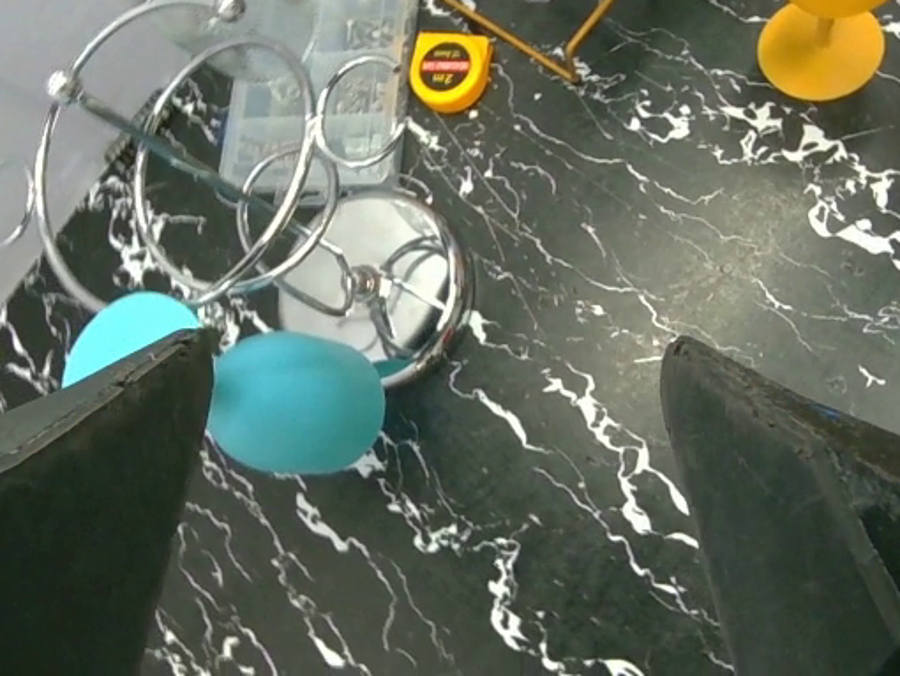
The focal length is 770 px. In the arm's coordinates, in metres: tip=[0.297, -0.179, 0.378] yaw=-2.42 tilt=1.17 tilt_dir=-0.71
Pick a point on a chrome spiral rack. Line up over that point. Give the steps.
Chrome spiral rack: pixel (378, 297)
Spot straight below the gripper: (610, 432)
Gap right in the picture ~ -0.153 m
Gap up in the picture ~ 0.094 m
Picture right, in the arm's axes = (cos(yaw), sin(yaw)) = (cos(-2.42), sin(-2.42)) = (-0.751, -0.661)
Picture up, in the arm's axes = (-sin(yaw), cos(yaw)) = (0.661, -0.751)
Move = gap right * picture right + gap up * picture up = -0.153 * (-0.751, -0.661) + 0.094 * (0.661, -0.751) = (0.177, 0.031) m
Target = tip + move = (0.297, -0.179) + (0.177, 0.031) = (0.474, -0.148) m
Distance to move = sqrt(0.177**2 + 0.031**2) = 0.180 m
Lined up before the move (within 0.02 m)? 0.180 >= 0.02, so no
